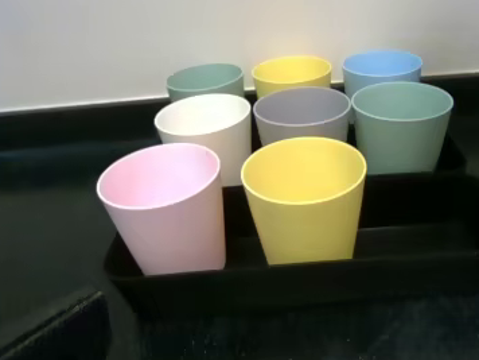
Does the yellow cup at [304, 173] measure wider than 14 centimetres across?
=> no
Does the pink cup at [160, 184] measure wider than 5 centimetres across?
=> yes
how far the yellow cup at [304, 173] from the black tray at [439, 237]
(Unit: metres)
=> The distance separating the yellow cup at [304, 173] and the black tray at [439, 237] is roughly 0.118 metres.
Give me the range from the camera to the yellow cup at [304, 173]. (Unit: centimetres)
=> In camera coordinates, the yellow cup at [304, 173] has a depth of 28.5 centimetres.
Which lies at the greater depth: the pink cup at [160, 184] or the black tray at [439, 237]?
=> Comparing how far the pink cup at [160, 184] and the black tray at [439, 237] are from the camera, the farther is the black tray.
